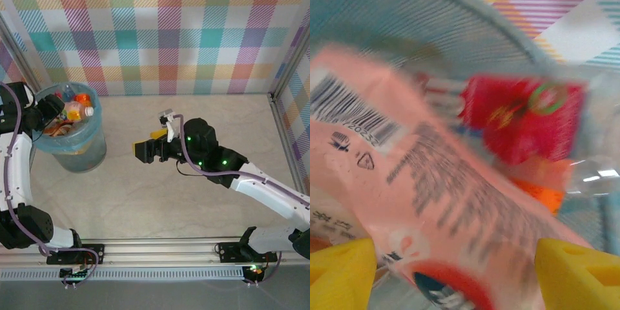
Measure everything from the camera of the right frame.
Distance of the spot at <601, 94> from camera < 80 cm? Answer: Yep.
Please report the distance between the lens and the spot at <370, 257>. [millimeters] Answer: Roughly 86 mm.
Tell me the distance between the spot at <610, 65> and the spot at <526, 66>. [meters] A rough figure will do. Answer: Roughly 0.31 m.
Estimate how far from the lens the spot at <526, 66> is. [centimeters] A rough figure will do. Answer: Roughly 19 cm.
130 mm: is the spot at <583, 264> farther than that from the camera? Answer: Nope.
